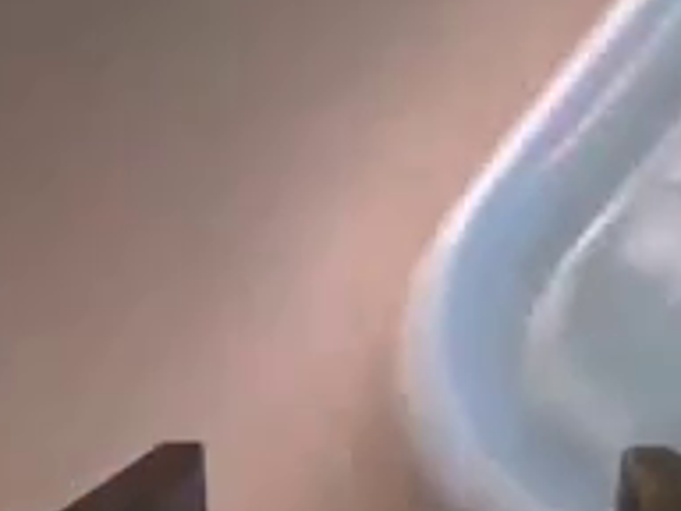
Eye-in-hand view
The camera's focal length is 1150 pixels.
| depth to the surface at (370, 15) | 0.27 m. |
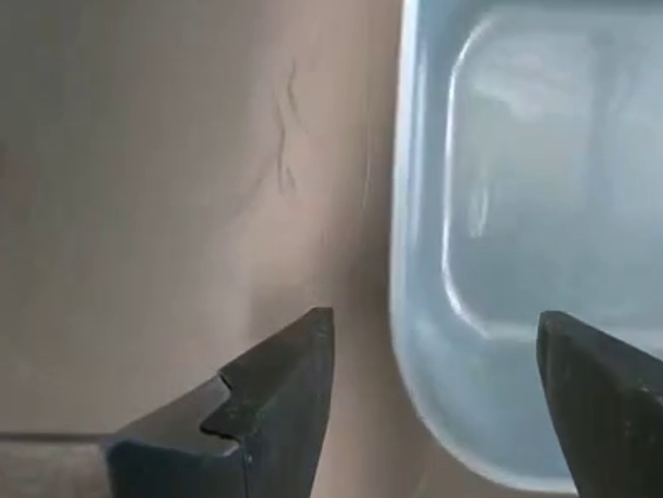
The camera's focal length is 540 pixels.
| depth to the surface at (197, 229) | 0.20 m. |
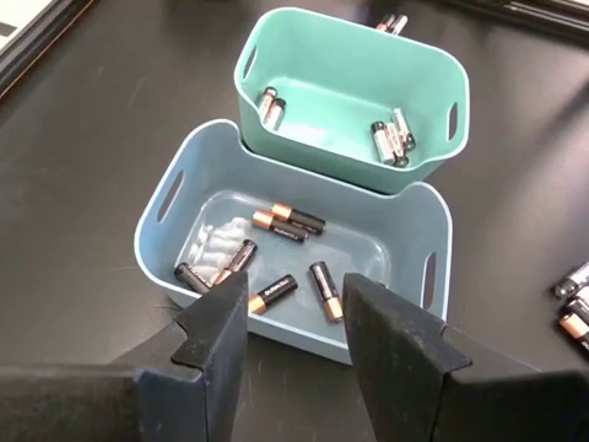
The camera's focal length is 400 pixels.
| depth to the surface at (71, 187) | 0.33 m. |
